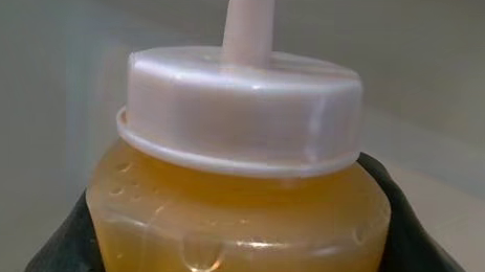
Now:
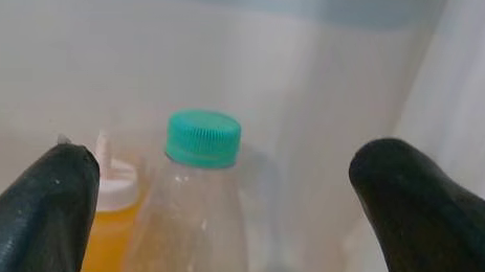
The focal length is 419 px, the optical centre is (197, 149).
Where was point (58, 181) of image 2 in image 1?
on the gripper
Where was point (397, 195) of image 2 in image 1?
on the gripper
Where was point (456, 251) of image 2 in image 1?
on the gripper
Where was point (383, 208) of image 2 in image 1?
on the gripper
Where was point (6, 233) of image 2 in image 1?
on the gripper
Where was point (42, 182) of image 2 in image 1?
on the gripper
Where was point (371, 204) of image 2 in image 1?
on the gripper
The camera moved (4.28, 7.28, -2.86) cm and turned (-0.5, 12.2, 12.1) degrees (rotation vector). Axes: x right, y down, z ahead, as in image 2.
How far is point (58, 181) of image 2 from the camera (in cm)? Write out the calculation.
In image 1: it moves with the camera, so can't triangulate
Depth ~ 7.6 cm
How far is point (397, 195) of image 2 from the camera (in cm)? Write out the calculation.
In image 1: it moves with the camera, so can't triangulate
Depth ~ 8.3 cm
